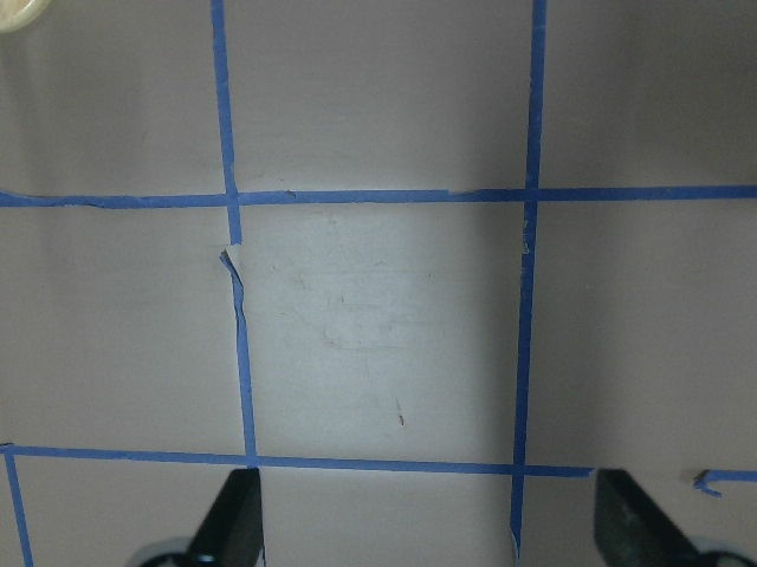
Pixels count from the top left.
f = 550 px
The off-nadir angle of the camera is 14 degrees.
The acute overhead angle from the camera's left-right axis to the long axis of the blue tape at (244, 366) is 86 degrees.
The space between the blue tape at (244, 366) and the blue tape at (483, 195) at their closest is 45 mm.
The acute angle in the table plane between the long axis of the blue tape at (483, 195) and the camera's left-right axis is 1 degree.
